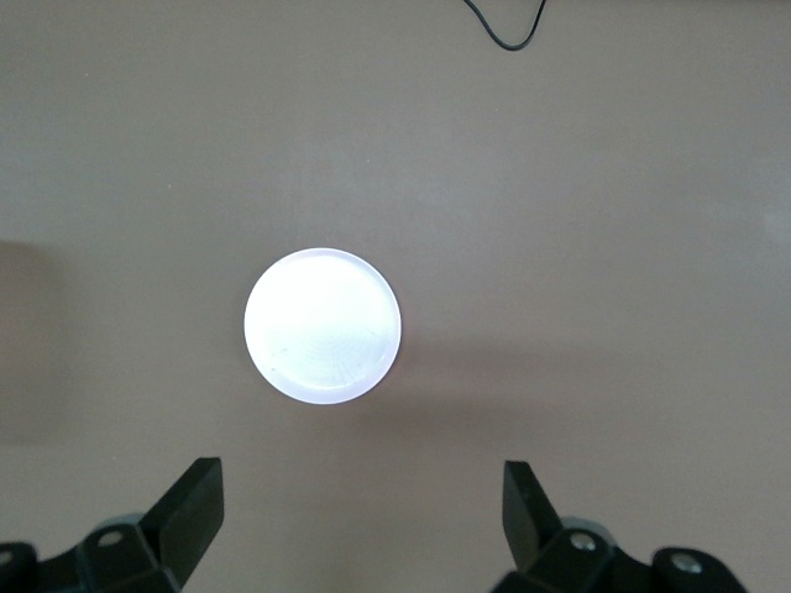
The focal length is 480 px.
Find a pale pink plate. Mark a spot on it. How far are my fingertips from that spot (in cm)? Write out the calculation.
Where the fingertips would meet: pixel (367, 472), depth ≈ 16.4 cm
Pale pink plate: pixel (323, 325), depth ≈ 57.0 cm
Ahead = object depth − fingertip depth = 57.0 − 16.4 = 40.6 cm
Right of the fingertips ≈ -7.9 cm
Down from the fingertips ≈ -2.7 cm
Straight-line distance = √(ahead² + right² + down²) = √(40.6² + (-7.9)² + (-2.7)²) = 41.4 cm
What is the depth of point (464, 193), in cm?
55.8
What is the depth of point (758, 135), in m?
0.540
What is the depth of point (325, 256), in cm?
55.9
